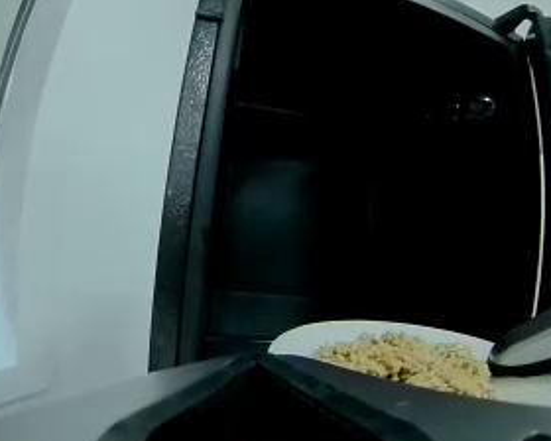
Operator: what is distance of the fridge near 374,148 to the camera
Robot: From the lens, the fridge near 374,148 is about 51.8 centimeters away.
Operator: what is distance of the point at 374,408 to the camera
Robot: From the lens, the point at 374,408 is about 6.7 centimeters away.
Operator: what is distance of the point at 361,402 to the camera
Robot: From the lens, the point at 361,402 is about 7.0 centimeters away.
